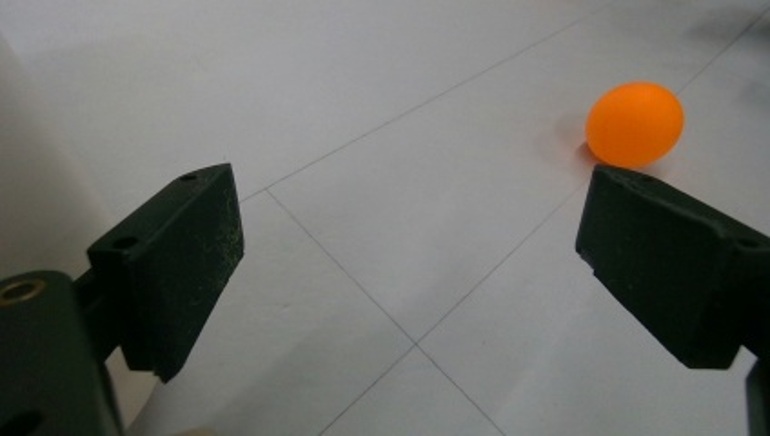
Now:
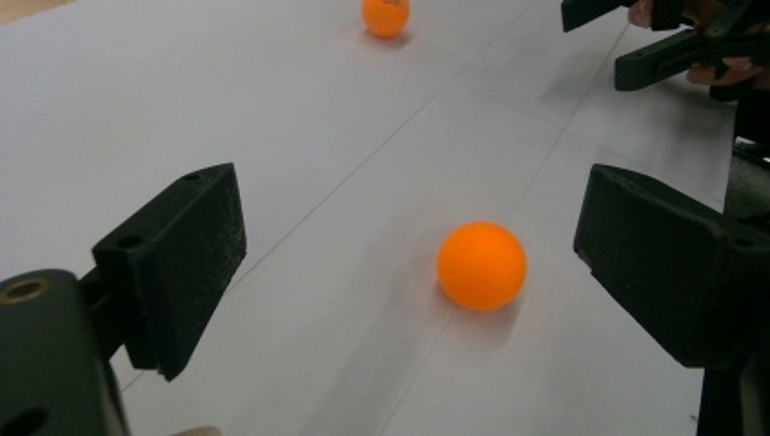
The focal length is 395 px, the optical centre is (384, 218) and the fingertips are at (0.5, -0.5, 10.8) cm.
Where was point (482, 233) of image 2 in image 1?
[639, 89]
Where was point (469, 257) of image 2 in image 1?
[624, 111]
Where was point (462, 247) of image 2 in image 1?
[617, 102]
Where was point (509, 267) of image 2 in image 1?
[665, 121]
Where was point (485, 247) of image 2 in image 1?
[642, 100]
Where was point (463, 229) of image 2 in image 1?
[620, 88]
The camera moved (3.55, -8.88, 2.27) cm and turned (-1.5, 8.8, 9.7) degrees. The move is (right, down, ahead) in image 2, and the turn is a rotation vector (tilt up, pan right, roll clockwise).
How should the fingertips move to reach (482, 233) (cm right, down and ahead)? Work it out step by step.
Same point in image 1: (639, 89)
Lens distortion: small
Without the rotation = (639, 89) rotated by (1.5, -8.8, -9.7) degrees = (539, 54)
Shift in y = 54 - 233 = -179 px
Pixels from centre = 54 - 218 = -164 px
Depth = (focal length × move down - pixels from centre × move ahead) / shift = (395 × (-8.88) - (-164) × 2.27) / (-179) = (-3507.6 - (-372.28)) / (-179) = -3135.32 / (-179) = 17.5 cm
Right of the camera = (x - centre x) × depth / focal length = (482 - 384) × 17.5 / 395 = 4.3 cm
Down from the camera = (y - centre y) × depth / focal length = (233 - 218) × 17.5 / 395 = 0.7 cm
Offset = (right, down, depth) - fingertips = (4.3, 0.7, 17.5) - (0.5, -0.5, 10.8) = (3.8, 1.2, 6.7) cm
Between the fingers? no
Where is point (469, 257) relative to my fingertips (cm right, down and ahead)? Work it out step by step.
Same point in image 1: (624, 111)
Lens distortion: small
Without the rotation = (624, 111) rotated by (1.5, -8.8, -9.7) degrees = (529, 76)
Shift in y = 76 - 257 = -181 px
Pixels from centre = 76 - 218 = -142 px
Depth = (focal length × move down - pixels from centre × move ahead) / shift = (395 × (-8.88) - (-142) × 2.27) / (-181) = (-3507.6 - (-322.34)) / (-181) = -3185.26 / (-181) = 17.6 cm
Right of the camera = (x - centre x) × depth / focal length = (469 - 384) × 17.6 / 395 = 3.8 cm
Down from the camera = (y - centre y) × depth / focal length = (257 - 218) × 17.6 / 395 = 1.7 cm
Offset = (right, down, depth) - fingertips = (3.8, 1.7, 17.6) - (0.5, -0.5, 10.8) = (3.3, 2.2, 6.8) cm
Between the fingers? no
